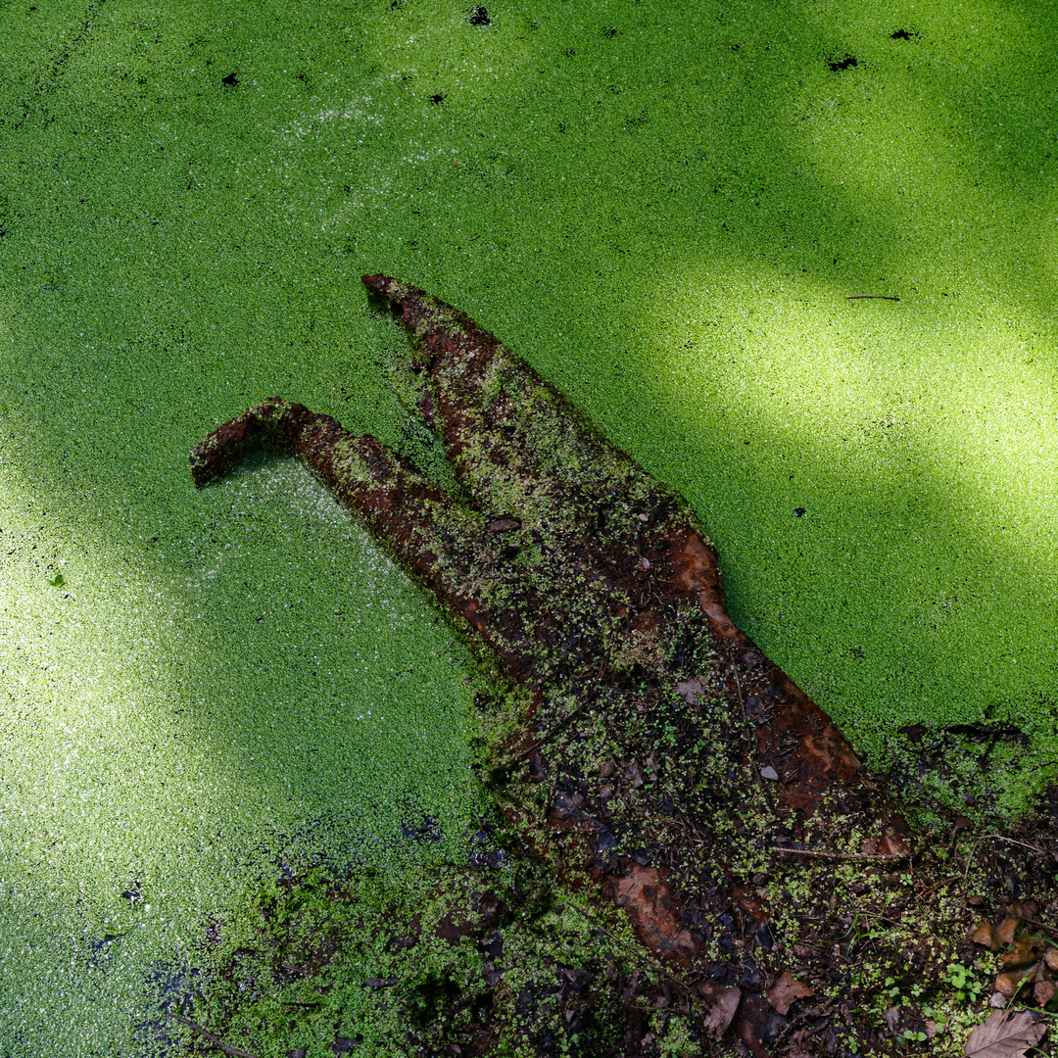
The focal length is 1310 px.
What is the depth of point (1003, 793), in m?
1.20
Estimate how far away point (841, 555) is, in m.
1.33
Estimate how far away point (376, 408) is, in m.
1.43
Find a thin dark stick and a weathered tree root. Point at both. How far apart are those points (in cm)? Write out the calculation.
Thin dark stick: pixel (844, 855), depth ≈ 111.4 cm
Weathered tree root: pixel (598, 650), depth ≈ 122.9 cm
Gap in the image plane ≈ 26.0 cm
Depth gap = 122.9 - 111.4 = 11.5 cm
Total distance = √(gap in the image plane² + depth gap²) = √(26.0² + 11.5²) = 28.4 cm
